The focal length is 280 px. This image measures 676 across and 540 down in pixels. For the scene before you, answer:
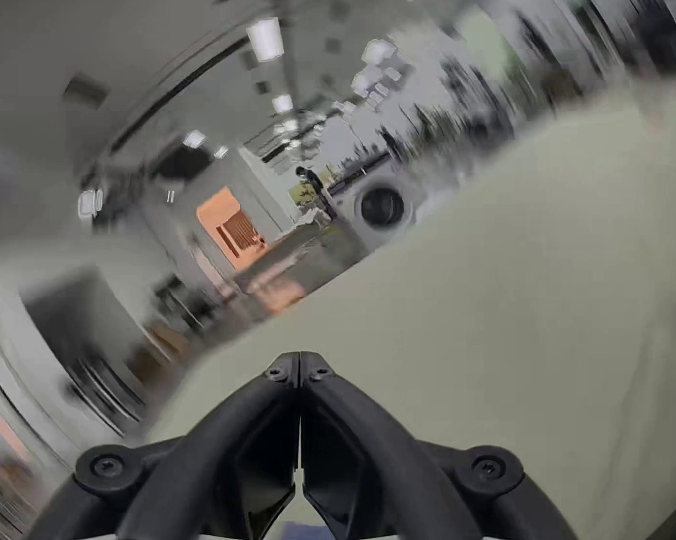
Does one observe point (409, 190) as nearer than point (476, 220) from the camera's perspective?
No

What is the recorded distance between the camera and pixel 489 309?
40.0 cm

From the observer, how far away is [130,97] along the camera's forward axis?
406.3 centimetres

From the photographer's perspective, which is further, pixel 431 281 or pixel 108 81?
pixel 108 81

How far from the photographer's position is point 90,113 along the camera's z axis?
351.4 centimetres

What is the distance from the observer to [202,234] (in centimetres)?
660.5

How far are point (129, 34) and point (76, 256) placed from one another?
4.378 metres

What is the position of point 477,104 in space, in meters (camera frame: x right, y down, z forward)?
(2.804, -3.023, 4.216)

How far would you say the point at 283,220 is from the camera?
6897mm

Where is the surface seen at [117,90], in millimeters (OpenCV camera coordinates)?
(-4574, -3722, 3609)

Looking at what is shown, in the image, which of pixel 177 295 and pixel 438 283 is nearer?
pixel 438 283

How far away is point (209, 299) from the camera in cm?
635.5

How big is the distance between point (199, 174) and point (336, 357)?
23.785 ft

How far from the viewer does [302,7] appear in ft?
16.543

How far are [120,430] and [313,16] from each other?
10.566 m

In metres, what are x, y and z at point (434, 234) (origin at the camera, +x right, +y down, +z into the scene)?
(0.286, -0.097, 0.778)

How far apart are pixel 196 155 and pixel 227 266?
3043 mm

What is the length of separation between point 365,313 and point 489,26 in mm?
5867

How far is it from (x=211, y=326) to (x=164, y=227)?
286.1 centimetres

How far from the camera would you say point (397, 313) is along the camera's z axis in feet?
1.883

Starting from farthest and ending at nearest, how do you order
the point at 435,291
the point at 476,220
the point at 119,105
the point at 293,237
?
the point at 119,105 → the point at 293,237 → the point at 476,220 → the point at 435,291

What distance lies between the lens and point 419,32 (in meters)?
5.192

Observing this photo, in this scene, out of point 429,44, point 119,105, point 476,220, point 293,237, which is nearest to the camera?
point 476,220
